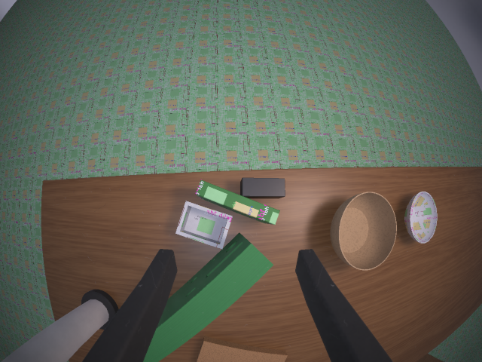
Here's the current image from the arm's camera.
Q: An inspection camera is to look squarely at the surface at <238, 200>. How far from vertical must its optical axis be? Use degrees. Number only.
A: 0
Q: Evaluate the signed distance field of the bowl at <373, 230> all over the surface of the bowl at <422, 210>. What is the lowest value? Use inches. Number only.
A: 3.0
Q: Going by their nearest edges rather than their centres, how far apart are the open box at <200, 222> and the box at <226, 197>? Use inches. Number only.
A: 0.4
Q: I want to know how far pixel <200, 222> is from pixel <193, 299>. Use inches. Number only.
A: 7.1
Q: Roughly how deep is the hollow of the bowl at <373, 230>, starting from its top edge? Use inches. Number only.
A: 2.6
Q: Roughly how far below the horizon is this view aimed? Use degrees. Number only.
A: 79
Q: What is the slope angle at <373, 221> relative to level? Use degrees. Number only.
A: 54
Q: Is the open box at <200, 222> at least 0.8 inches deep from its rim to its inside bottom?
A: yes
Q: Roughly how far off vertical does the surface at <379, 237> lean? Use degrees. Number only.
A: 24
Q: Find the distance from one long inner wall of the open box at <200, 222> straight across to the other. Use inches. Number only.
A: 1.7
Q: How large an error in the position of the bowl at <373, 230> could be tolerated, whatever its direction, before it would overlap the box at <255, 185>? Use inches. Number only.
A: 3.9
